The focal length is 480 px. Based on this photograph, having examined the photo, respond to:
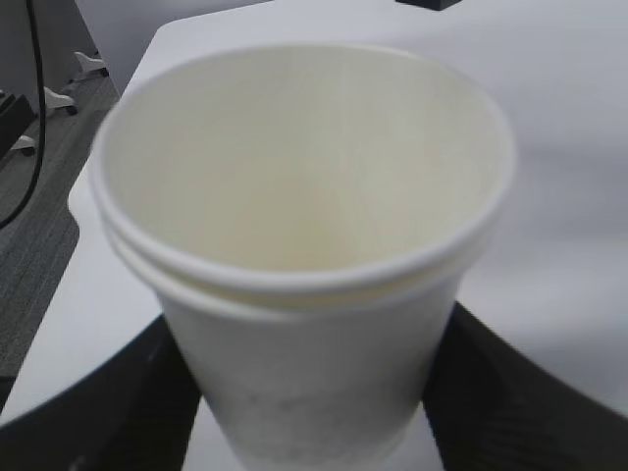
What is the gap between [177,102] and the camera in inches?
3.96

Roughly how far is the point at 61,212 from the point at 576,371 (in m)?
2.07

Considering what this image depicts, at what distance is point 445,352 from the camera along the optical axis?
0.10 m

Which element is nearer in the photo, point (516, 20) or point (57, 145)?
point (516, 20)

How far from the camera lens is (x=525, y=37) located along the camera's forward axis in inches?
19.01

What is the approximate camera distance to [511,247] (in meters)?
0.25

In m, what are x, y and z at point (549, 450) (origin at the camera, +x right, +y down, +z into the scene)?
(0.029, 0.029, 0.061)

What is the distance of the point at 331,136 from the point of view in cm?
11.7

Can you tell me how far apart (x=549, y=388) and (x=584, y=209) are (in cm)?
21.6

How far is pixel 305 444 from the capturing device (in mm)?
96

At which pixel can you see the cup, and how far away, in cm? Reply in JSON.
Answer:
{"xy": [304, 294], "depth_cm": 6.2}

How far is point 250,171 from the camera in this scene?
120mm

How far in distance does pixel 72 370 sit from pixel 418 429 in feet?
0.52

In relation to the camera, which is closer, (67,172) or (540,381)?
(540,381)

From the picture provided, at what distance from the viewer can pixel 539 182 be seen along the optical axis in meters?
0.29

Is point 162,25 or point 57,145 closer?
point 162,25

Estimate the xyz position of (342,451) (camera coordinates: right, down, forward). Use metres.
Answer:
(0.006, 0.049, 0.101)

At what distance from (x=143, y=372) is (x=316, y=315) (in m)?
0.04
